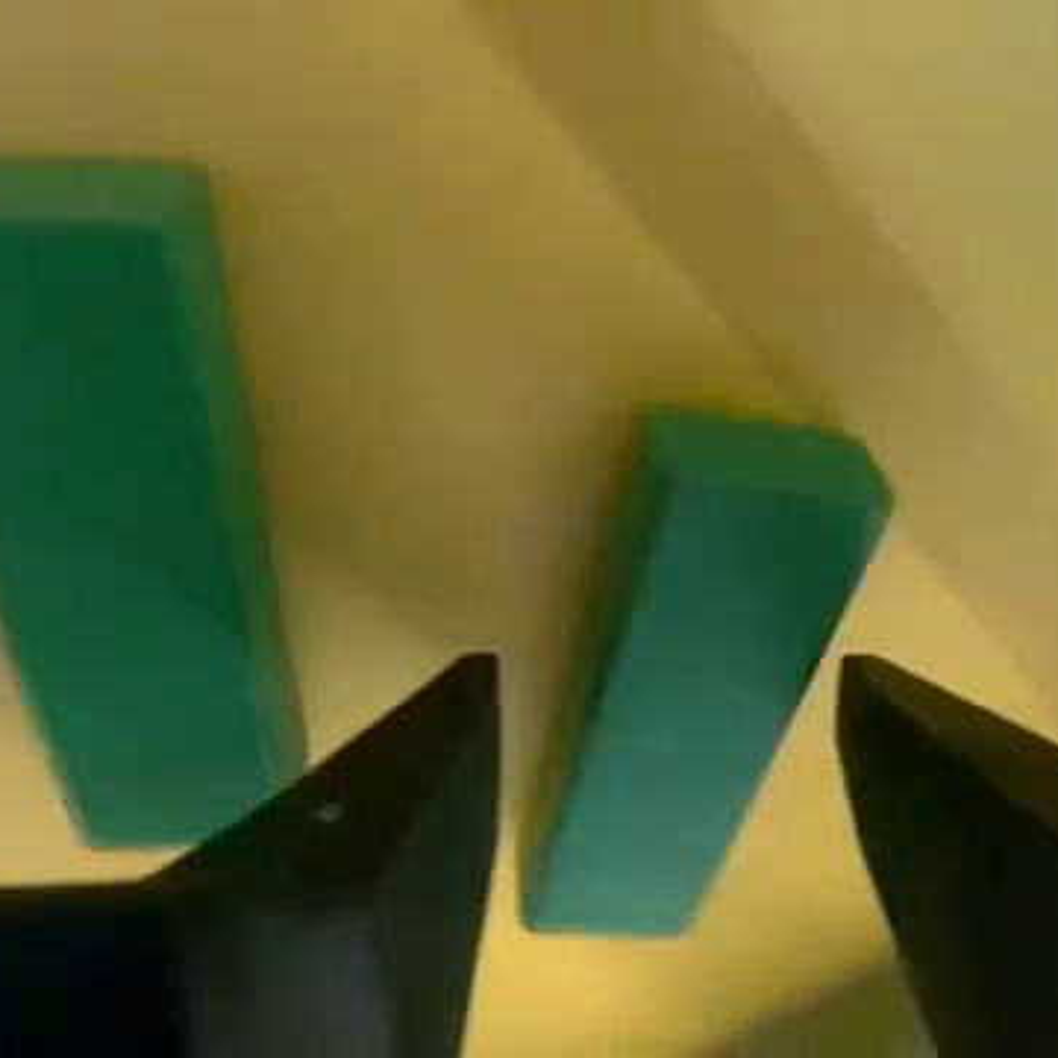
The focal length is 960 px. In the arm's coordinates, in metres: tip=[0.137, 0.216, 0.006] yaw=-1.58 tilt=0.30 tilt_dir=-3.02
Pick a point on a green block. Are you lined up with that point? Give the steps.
Green block: at (695, 674)
Where the gripper would land: (699, 687)
Offset right in the picture ~ -0.001 m
Offset up in the picture ~ 0.001 m
Picture right, in the arm's axes = (cos(yaw), sin(yaw)) = (cos(-1.58), sin(-1.58)) = (-0.009, -1.000)
Picture up, in the arm's axes = (-sin(yaw), cos(yaw)) = (1.000, -0.009)
Move = offset right * picture right + offset up * picture up = -0.001 * (-0.009, -1.000) + 0.001 * (1.000, -0.009) = (0.001, 0.001) m
Goal = tip + move = (0.137, 0.216) + (0.001, 0.001) = (0.138, 0.217) m
Length of the move = sqrt(0.001**2 + 0.001**2) = 0.001 m
Lined up (within 0.02 m)? 0.001 < 0.02, so yes
